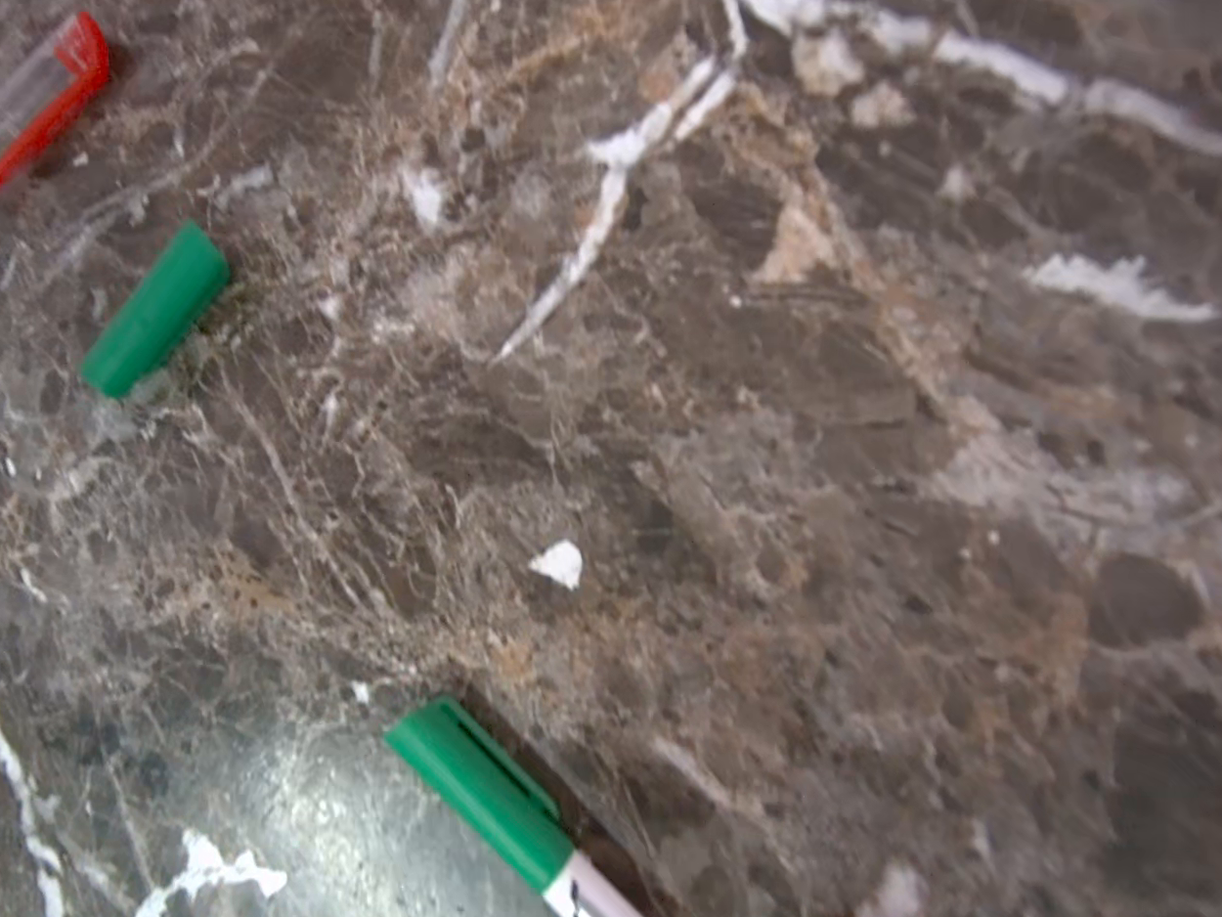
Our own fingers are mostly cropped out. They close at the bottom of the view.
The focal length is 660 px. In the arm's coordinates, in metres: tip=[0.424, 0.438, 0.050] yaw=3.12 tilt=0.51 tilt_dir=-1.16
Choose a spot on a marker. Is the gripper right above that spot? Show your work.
Marker: pixel (441, 741)
Going straight down, the gripper lands at: (574, 791)
Gap right in the picture ≈ -0.025 m
Gap up in the picture ≈ 0.010 m
Picture right, in the arm's axes = (cos(yaw), sin(yaw)) = (cos(3.12), sin(3.12)) = (-1.000, 0.022)
Picture up, in the arm's axes = (-sin(yaw), cos(yaw)) = (-0.022, -1.000)
Move = gap right × picture right + gap up × picture up = -0.025 × (-1.000, 0.022) + 0.010 × (-0.022, -1.000) = (0.025, -0.011) m
Target = tip + move = (0.424, 0.438) + (0.025, -0.011) = (0.449, 0.427) m
Length of the move = √(0.025² + (-0.011)²) = 0.027 m
Lined up (within 0.02 m)? 0.027 ≥ 0.02, so no
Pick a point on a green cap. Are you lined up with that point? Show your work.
Green cap: pixel (187, 277)
Going straight down, the gripper lands at: (574, 791)
Gap right in the picture ≈ -0.086 m
Gap up in the picture ≈ 0.103 m
Picture right, in the arm's axes = (cos(yaw), sin(yaw)) = (cos(3.12), sin(3.12)) = (-1.000, 0.022)
Picture up, in the arm's axes = (-sin(yaw), cos(yaw)) = (-0.022, -1.000)
Move = gap right × picture right + gap up × picture up = -0.086 × (-1.000, 0.022) + 0.103 × (-0.022, -1.000) = (0.084, -0.105) m
Target = tip + move = (0.424, 0.438) + (0.084, -0.105) = (0.508, 0.333) m
Length of the move = √(0.084² + (-0.105)²) = 0.134 m
Lined up (within 0.02 m)? 0.134 ≥ 0.02, so no
